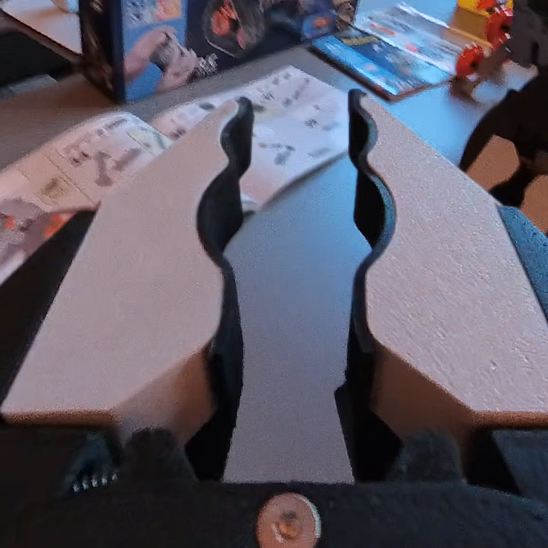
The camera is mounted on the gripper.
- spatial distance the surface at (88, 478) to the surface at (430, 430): 1.6 inches
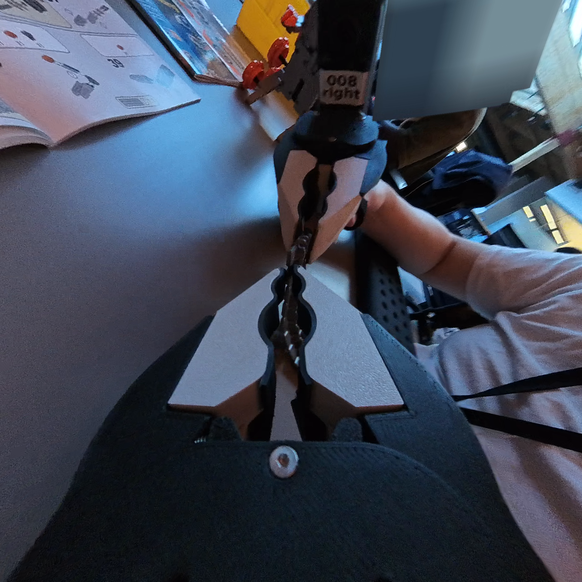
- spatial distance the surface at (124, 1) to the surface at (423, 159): 42.4 inches
